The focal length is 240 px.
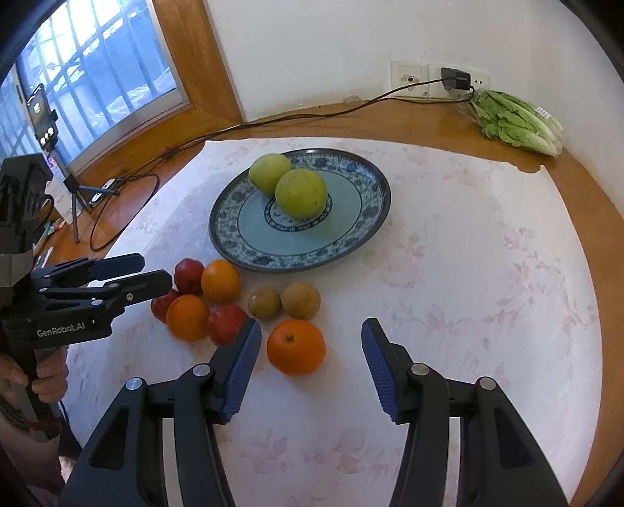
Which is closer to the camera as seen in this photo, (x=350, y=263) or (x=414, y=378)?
(x=414, y=378)

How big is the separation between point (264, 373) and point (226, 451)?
0.066 metres

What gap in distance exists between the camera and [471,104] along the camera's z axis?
0.297 m

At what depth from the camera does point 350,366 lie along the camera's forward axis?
0.144 m

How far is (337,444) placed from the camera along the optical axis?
11.5 cm

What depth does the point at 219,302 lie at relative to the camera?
0.560ft

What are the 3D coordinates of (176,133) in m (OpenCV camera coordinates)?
(-0.310, -0.292, 0.425)

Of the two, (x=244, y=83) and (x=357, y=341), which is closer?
(x=357, y=341)

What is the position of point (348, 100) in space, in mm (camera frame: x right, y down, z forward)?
(76, -341, 422)

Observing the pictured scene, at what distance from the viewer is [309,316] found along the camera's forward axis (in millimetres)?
157

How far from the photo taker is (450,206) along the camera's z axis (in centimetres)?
20.7

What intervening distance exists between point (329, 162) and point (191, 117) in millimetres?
376

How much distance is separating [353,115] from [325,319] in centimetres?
38.6

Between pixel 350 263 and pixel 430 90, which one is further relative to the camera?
pixel 430 90

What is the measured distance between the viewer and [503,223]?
0.598 feet

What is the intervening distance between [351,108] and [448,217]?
0.335 m

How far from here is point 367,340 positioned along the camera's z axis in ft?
0.353

